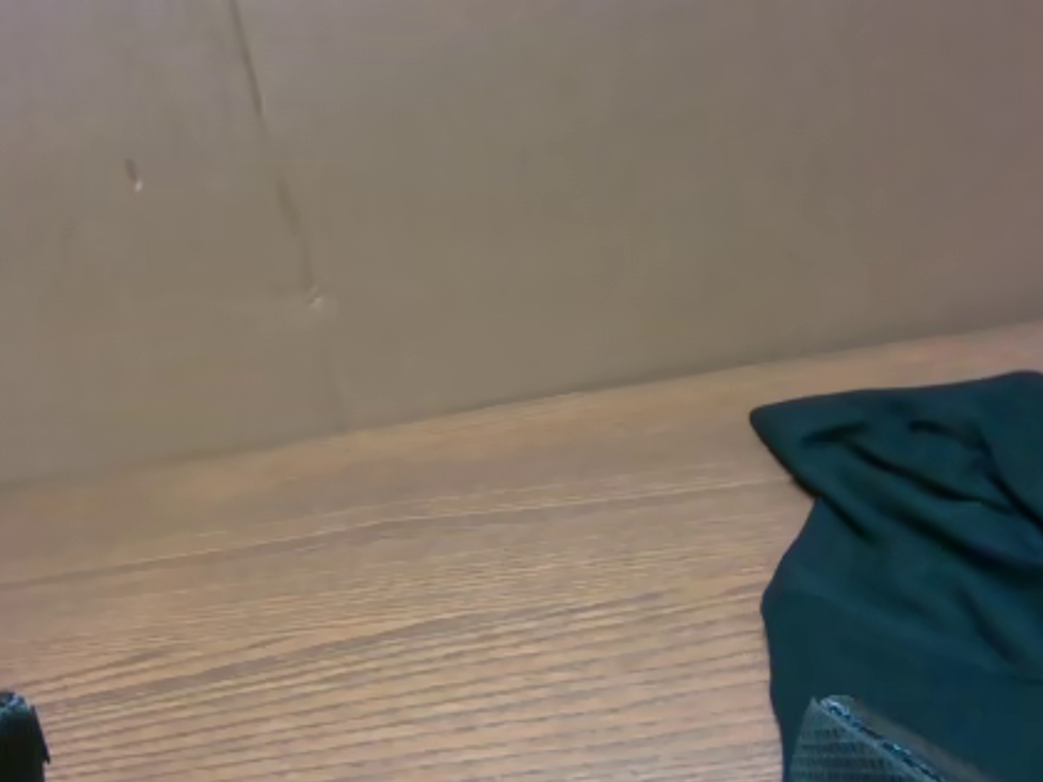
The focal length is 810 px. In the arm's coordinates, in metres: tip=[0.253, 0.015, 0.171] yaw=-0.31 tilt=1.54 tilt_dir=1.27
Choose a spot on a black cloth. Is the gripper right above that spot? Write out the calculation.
Black cloth: at (989, 599)
Where the gripper would land: below the picture
Gap right in the picture ~ 0.206 m
Gap up in the picture ~ 0.203 m
Picture right, in the arm's axes = (cos(yaw), sin(yaw)) = (cos(-0.31), sin(-0.31)) = (0.952, -0.305)
Picture up, in the arm's axes = (-sin(yaw), cos(yaw)) = (0.305, 0.952)
Move = gap right * picture right + gap up * picture up = 0.206 * (0.952, -0.305) + 0.203 * (0.305, 0.952) = (0.258, 0.130) m
Goal = tip + move = (0.253, 0.015) + (0.258, 0.130) = (0.511, 0.145) m
Length of the move = sqrt(0.258**2 + 0.130**2) = 0.289 m
Lined up (within 0.02 m)? 0.289 >= 0.02, so no
